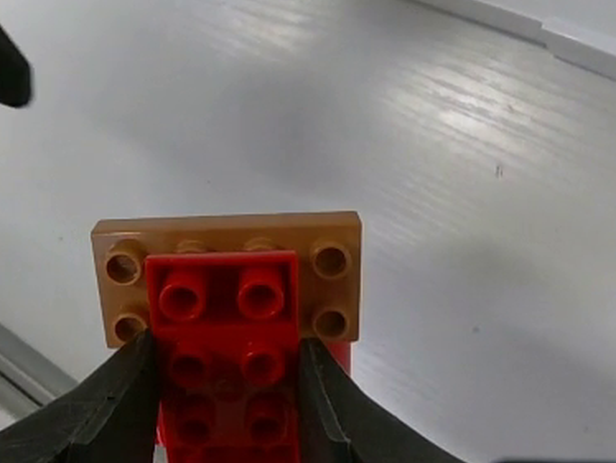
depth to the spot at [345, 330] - 15.1 cm
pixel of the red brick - [224, 404]
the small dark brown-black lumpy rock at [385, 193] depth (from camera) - not in frame
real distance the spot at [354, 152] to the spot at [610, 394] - 13.5 cm
